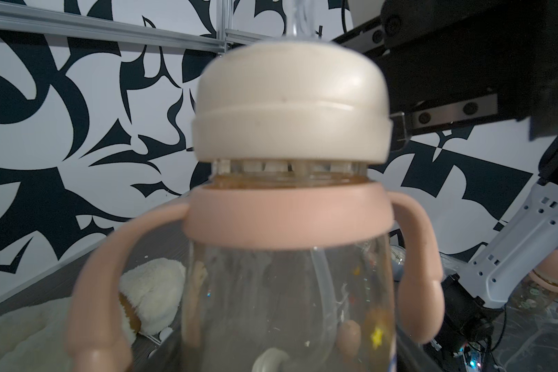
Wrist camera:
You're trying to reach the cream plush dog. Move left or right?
left
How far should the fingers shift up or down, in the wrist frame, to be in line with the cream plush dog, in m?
0.161 down
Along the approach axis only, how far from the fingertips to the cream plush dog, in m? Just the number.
0.095
